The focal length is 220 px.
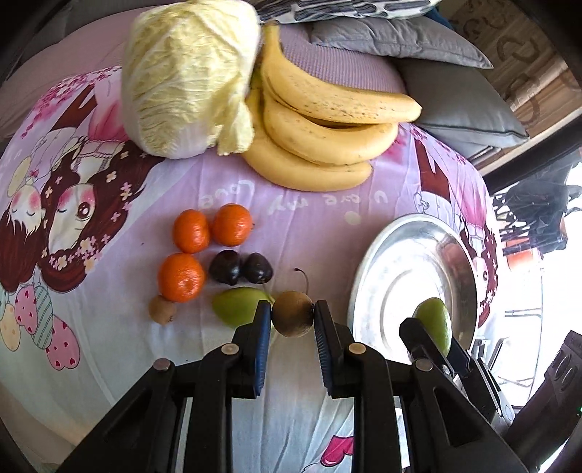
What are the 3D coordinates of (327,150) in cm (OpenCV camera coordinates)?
(3.4, -9.1, 18.8)

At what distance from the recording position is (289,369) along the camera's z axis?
18.7cm

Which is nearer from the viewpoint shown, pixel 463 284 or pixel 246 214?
pixel 246 214

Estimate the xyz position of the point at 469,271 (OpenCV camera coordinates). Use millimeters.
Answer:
(257, 30, 242)

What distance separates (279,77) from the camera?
136mm

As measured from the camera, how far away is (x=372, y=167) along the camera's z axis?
0.882 feet

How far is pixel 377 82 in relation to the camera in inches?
13.11

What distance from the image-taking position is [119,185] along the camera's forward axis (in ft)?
0.588

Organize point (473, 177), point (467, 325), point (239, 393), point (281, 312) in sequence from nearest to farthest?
point (239, 393)
point (281, 312)
point (467, 325)
point (473, 177)

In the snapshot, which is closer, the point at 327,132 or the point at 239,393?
the point at 239,393

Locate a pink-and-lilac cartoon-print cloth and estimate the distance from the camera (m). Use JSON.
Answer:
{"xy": [309, 204], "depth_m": 0.231}

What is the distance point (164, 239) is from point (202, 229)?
4.6 centimetres

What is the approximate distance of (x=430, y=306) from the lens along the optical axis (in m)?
0.133

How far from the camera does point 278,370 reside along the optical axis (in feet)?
0.604

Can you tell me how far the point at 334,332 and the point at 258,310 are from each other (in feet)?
0.130

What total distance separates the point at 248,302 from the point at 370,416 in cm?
13.4

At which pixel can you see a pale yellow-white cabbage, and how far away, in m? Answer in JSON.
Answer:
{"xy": [189, 76], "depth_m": 0.092}

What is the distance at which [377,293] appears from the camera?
22.7 cm

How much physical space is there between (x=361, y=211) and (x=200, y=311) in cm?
19.8

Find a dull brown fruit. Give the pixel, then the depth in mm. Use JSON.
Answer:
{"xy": [293, 318], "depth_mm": 116}
